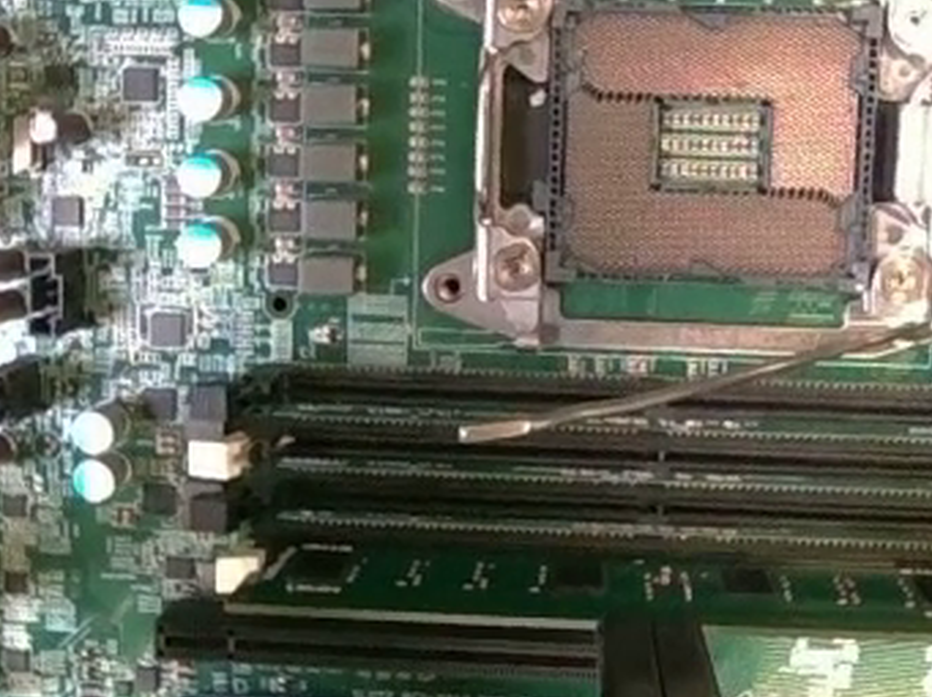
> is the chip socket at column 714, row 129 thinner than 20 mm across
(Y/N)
N
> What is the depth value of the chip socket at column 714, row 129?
19.7 cm
